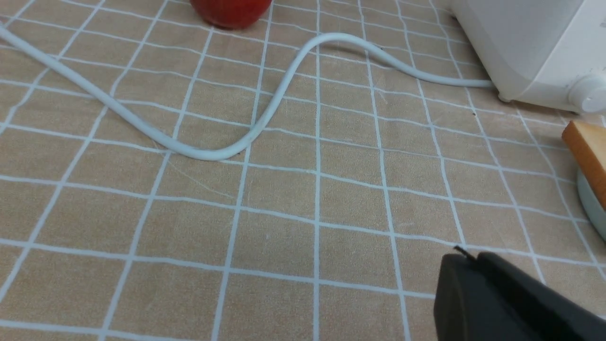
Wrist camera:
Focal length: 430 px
Between pixel 37,85 and pixel 471,45, how much farther out is the latter?
Answer:
The gap is 20.5cm.
At what distance from the camera does pixel 352,36 appear?
Answer:
38.8cm or so.
Give me the depth of pixel 56,214.
Answer:
Maybe 20.6cm.
Tell me how far it is between pixel 56,214 and pixel 37,85.
Answer:
Best guess: 10.2cm.
Determine whether pixel 230,272 is positioned at a distance of less than 27cm from the camera.
Answer:
Yep
Which one's further back, pixel 344,260 or pixel 407,147?
Answer:
Probably pixel 407,147.
How far are pixel 407,147 and pixel 352,36 from each other?
Answer:
approx 12.6cm
